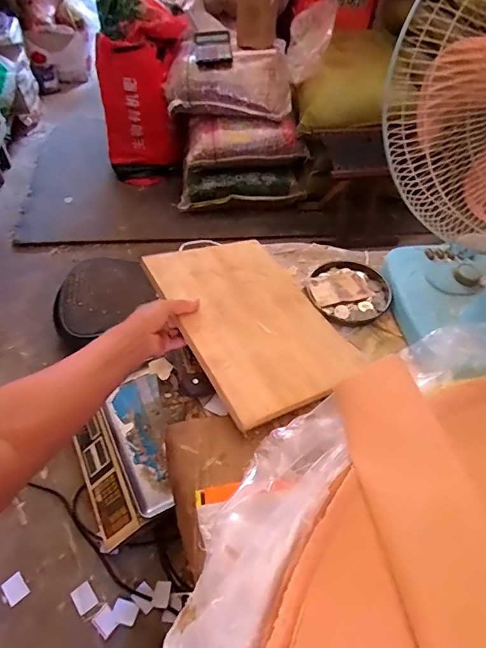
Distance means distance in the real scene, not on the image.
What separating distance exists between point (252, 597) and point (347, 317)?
409 millimetres

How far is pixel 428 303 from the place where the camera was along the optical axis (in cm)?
63.0

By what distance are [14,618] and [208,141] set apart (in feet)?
4.399

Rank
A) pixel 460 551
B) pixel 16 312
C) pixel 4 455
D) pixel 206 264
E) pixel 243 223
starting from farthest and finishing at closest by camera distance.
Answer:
pixel 243 223 > pixel 16 312 > pixel 206 264 > pixel 460 551 > pixel 4 455

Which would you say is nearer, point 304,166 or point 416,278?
point 416,278

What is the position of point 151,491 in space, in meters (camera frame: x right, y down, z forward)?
(-0.181, 0.331, 0.816)

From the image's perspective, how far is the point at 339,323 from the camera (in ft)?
2.123

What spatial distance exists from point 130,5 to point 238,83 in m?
0.391

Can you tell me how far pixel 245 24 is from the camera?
4.313 ft

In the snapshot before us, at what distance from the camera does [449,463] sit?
0.436 meters

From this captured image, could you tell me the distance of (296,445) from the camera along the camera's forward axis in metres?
0.485

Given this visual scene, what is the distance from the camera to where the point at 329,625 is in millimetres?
358

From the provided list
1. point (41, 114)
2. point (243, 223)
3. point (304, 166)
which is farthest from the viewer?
point (41, 114)

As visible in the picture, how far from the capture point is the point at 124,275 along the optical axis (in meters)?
1.149

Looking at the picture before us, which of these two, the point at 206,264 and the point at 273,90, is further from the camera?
the point at 273,90

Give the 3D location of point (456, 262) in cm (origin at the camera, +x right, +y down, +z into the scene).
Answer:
(35.9, -10.3, 69.4)

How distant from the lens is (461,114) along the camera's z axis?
51.5 centimetres

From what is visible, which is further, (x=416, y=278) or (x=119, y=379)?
(x=416, y=278)

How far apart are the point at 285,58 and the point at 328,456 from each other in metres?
1.449

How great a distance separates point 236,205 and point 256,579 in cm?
139.2

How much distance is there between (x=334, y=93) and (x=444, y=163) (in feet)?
3.122

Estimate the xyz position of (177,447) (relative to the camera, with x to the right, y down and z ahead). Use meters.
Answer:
(-0.085, 0.160, 0.535)

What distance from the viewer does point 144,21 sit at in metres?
1.277
